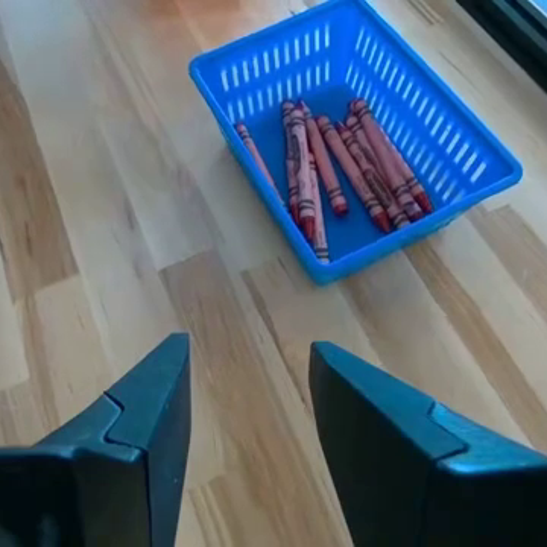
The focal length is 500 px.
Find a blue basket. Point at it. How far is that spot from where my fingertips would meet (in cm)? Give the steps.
Where the fingertips would meet: pixel (265, 358), depth ≈ 10.9 cm
Blue basket: pixel (330, 58), depth ≈ 31.5 cm
Ahead = object depth - fingertip depth = 31.5 - 10.9 = 20.6 cm
Right of the fingertips ≈ 6.2 cm
Down from the fingertips ≈ -15.6 cm
Straight-line distance = √(ahead² + right² + down²) = √(20.6² + 6.2² + (-15.6)²) = 26.6 cm
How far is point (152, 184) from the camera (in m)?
0.32
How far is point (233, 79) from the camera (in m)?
0.30
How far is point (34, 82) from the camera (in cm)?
36.9
